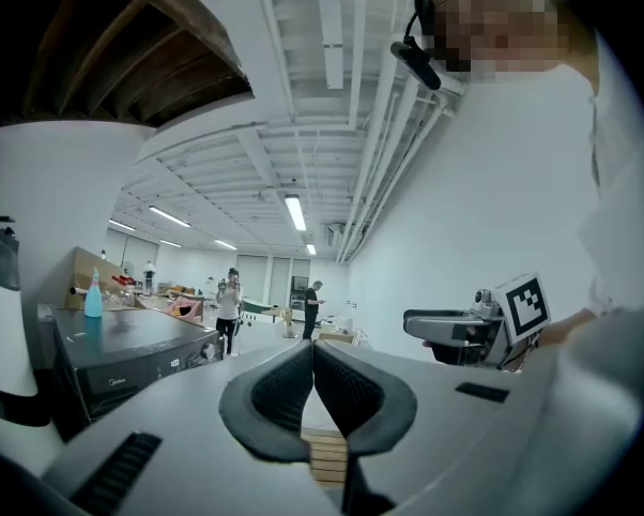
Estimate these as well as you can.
Camera-to-surface at (317, 276) range in m? No need to be exact.
Approximately 5.1 meters
camera to the surface at (315, 187) distance pls
Use m. No need to be exact.
Approximately 2.4 meters
Guess how far the surface at (269, 210) is from the lens. Use m. No need to be exact.
Approximately 3.2 meters
Depth-wise, the surface at (367, 205) or the surface at (295, 319): which comes first?
The surface at (367, 205)
